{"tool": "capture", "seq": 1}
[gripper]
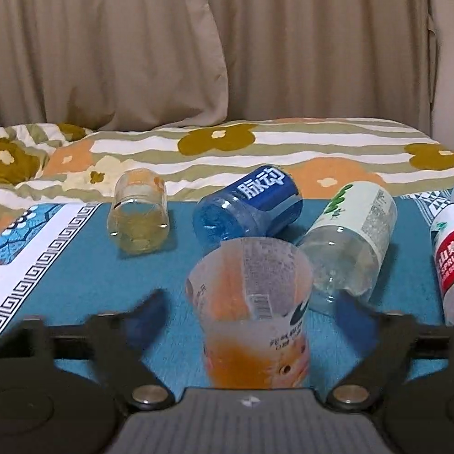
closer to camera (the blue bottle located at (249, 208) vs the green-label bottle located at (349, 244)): The green-label bottle.
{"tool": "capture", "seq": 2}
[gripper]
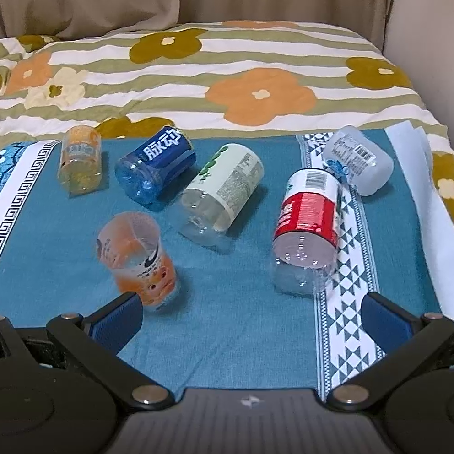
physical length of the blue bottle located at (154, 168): 9.9 cm.
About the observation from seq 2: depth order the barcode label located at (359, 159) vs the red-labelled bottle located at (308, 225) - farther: The barcode label.
